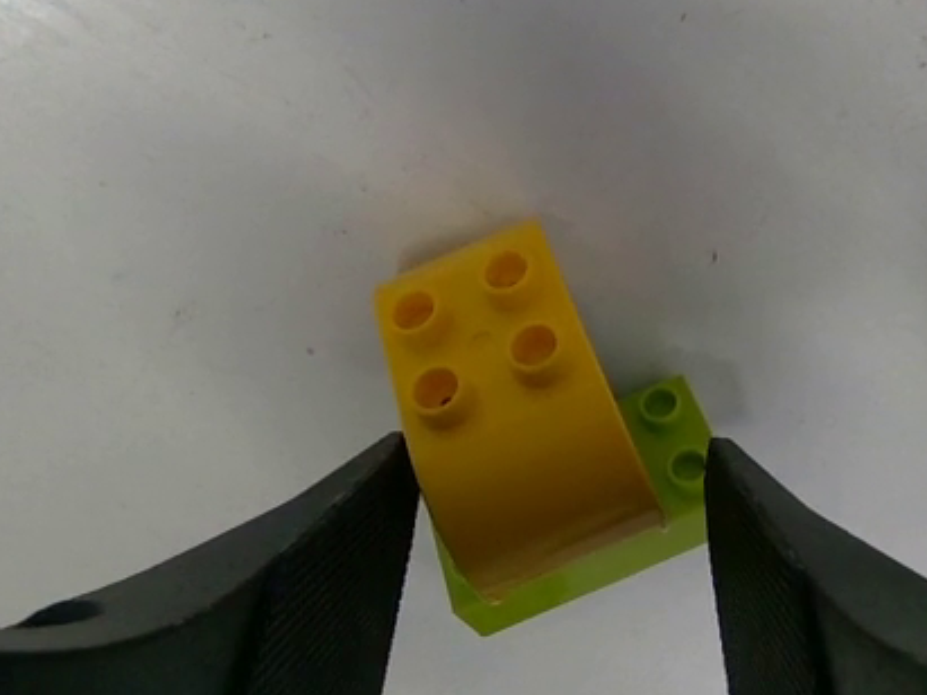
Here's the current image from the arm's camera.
1. From this photo, how wide is the orange-yellow brick at pixel 522,452? [centimeters] Digits only.
3.1
2. So how long's the orange-yellow brick at pixel 522,452? [centimeters] Digits only.
5.5
3. What's the spatial distance between the lime green brick at pixel 664,416 and the orange-yellow brick at pixel 522,452? [centimeters] Digits only.
6.1
